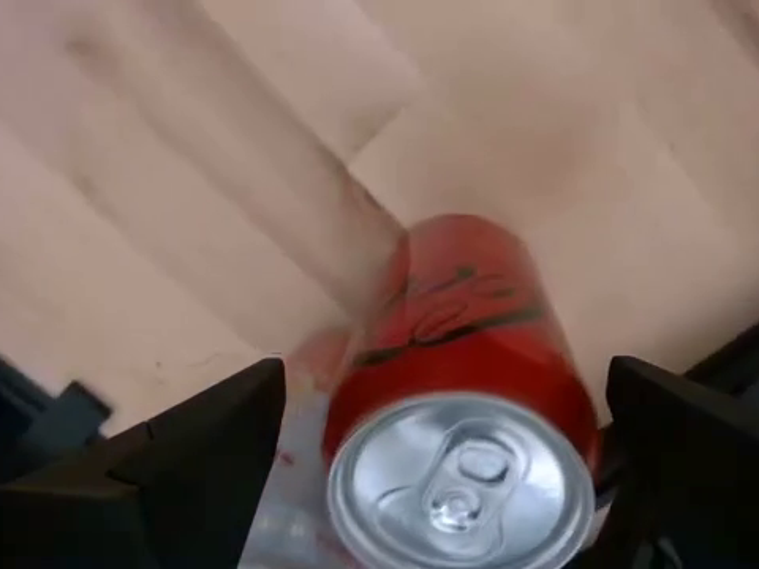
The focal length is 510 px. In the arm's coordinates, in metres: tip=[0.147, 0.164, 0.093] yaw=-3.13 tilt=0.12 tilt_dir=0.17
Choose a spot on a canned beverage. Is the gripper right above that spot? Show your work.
Canned beverage: at (462, 429)
Spot straight below the gripper: (454, 374)
Gap right in the image ≈ 0.002 m
Gap up in the image ≈ 0.002 m
Image right, in the arm's axes = (cos(yaw), sin(yaw)) = (cos(-3.13), sin(-3.13)) = (-1.000, -0.012)
Image up, in the arm's axes = (-sin(yaw), cos(yaw)) = (0.012, -1.000)
Move = gap right × image right + gap up × image up = 0.002 × (-1.000, -0.012) + 0.002 × (0.012, -1.000) = (-0.002, -0.002) m
New position = tip + move = (0.147, 0.164) + (-0.002, -0.002) = (0.145, 0.162) m
Length of the move = √((-0.002)² + (-0.002)²) = 0.003 m
Lined up (within 0.02 m)? 0.003 < 0.02, so yes
